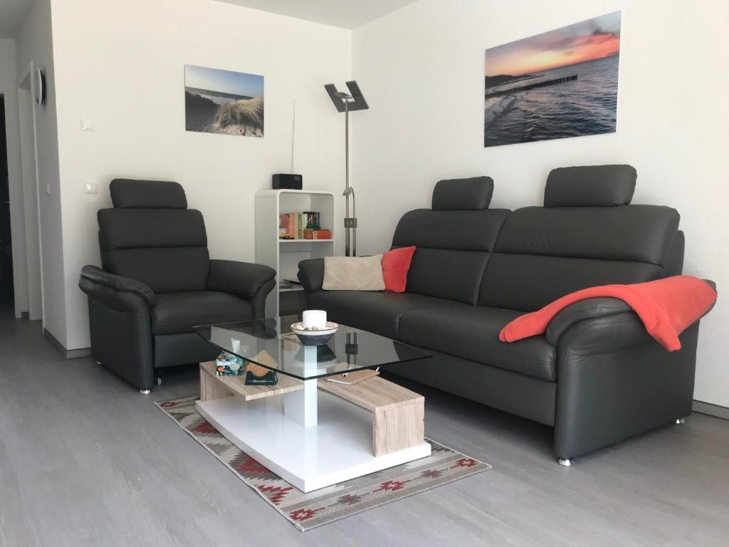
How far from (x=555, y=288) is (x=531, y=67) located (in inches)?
58.7

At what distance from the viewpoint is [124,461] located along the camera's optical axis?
2436mm

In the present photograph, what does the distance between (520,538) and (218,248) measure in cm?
346

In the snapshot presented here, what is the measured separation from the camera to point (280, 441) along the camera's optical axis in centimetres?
247

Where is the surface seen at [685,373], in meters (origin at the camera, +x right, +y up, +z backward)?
(1.48, -0.46, -2.79)

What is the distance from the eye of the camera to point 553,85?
11.9ft

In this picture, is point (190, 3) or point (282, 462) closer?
point (282, 462)

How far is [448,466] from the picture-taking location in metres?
2.39

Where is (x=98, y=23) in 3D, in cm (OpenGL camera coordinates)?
(-178, 167, -406)

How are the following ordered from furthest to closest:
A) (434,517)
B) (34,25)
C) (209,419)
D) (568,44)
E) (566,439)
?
(34,25)
(568,44)
(209,419)
(566,439)
(434,517)

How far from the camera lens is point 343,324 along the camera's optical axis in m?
3.66

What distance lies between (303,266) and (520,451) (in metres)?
1.96

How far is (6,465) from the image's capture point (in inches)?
94.0

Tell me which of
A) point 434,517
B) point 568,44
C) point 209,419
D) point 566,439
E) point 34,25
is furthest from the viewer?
point 34,25

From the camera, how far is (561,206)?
3.36m

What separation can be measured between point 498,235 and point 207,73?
2.53 m

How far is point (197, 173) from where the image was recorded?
4.60 metres

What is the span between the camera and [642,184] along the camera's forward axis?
10.6 feet

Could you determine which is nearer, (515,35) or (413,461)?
(413,461)

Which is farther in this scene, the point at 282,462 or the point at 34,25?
the point at 34,25

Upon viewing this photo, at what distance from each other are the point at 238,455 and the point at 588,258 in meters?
1.95

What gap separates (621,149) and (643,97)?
0.92 ft

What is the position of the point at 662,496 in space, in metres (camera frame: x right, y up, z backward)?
(1.06, -0.79, -2.16)
